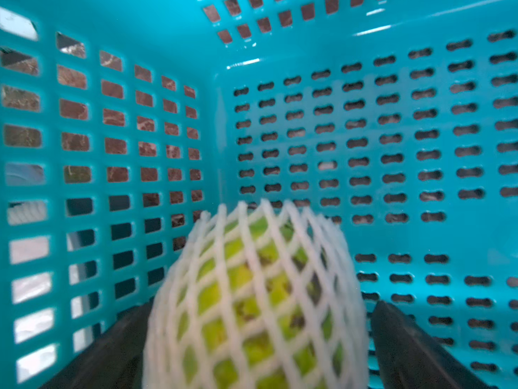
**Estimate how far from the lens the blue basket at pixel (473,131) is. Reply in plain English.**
The range from the camera to the blue basket at pixel (473,131) is 10.6 centimetres.

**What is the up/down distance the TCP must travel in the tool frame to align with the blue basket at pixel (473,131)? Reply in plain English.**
In the tool frame, the up-or-down offset from the tool line to the blue basket at pixel (473,131) is 6.0 centimetres up.

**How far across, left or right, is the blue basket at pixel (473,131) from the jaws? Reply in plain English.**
The left/right gap between the gripper fingers and the blue basket at pixel (473,131) measures 9.5 centimetres right.

